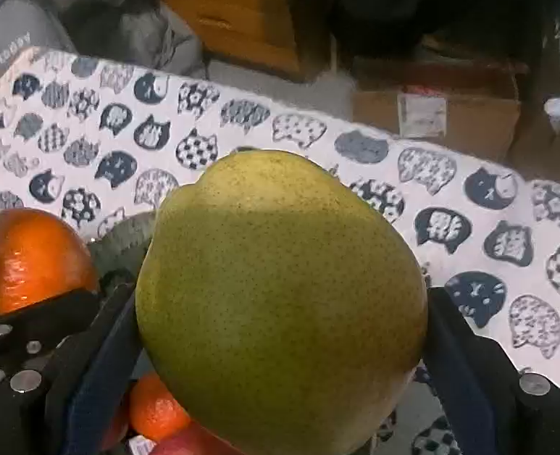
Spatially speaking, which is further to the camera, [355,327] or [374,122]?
[374,122]

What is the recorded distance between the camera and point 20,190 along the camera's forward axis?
0.38 meters

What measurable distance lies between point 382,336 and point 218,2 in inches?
33.57

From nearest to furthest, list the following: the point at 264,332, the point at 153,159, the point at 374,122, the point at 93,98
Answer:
the point at 264,332, the point at 153,159, the point at 93,98, the point at 374,122

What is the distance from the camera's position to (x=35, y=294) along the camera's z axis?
0.15m

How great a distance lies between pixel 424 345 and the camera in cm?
10.3

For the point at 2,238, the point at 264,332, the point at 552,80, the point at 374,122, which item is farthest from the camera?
the point at 374,122

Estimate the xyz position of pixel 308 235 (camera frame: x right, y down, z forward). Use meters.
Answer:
(0.006, 0.002, 0.086)

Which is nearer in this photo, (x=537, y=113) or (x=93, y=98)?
(x=93, y=98)

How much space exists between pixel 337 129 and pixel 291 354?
0.902 feet

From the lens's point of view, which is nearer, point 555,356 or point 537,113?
point 555,356

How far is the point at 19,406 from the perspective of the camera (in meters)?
0.07

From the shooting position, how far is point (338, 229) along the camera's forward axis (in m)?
0.09

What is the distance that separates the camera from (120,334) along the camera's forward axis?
96mm

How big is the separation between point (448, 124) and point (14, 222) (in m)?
0.62

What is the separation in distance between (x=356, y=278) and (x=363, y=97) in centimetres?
61.6

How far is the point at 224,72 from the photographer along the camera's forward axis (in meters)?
0.94

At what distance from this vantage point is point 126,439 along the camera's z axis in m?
0.26

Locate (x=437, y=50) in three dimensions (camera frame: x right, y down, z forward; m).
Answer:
(0.281, -0.307, 0.711)

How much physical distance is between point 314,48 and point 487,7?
0.39m

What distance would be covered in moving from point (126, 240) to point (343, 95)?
65.2cm

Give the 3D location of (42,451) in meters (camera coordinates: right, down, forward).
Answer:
(-0.040, 0.039, 0.061)

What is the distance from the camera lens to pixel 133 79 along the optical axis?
15.85 inches
